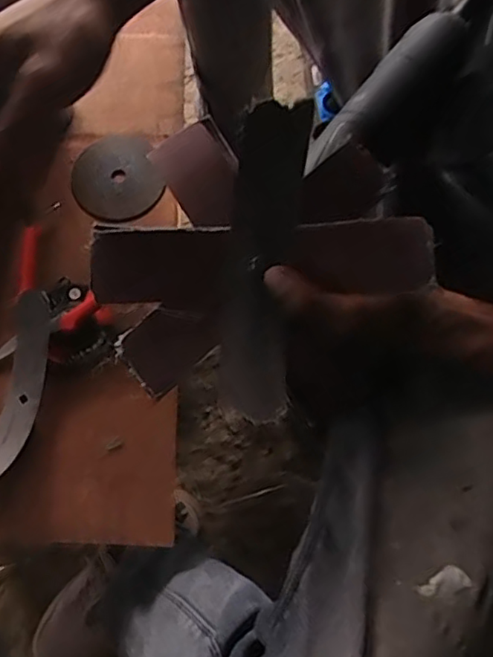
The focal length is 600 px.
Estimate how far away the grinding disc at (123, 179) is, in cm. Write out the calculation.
Endpoints: (70, 183), (165, 183)
Real size ≈ 10.4 cm
Apparent size = 165 − 70 = 95 px
Depth = focal length × real size / apparent size = 600 × 10.4 / 95 = 65.7 cm
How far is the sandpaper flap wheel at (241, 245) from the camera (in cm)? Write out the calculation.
Endpoints: (133, 368), (336, 184)
Real size ≈ 17.8 cm
Apparent size = √((336 − 133)² + (368 − 184)²) = 274 px
Depth = focal length × real size / apparent size = 600 × 17.8 / 274 = 39.0 cm
